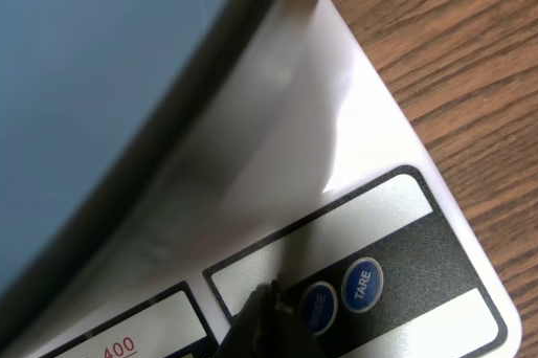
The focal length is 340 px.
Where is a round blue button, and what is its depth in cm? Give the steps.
Position in the image: (363, 277)
Opposite edges: (362, 258), (362, 312)
Apparent size = 312 - 258 = 54 px
Actual size ~ 1.5 cm
Distance from the camera = focal length * actual size / apparent size = 340 * 1.5 / 54 = 9.4 cm
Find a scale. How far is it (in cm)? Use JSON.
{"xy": [298, 197], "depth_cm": 10.0}
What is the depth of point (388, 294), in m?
0.095
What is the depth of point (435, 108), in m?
0.118
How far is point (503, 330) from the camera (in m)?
0.092
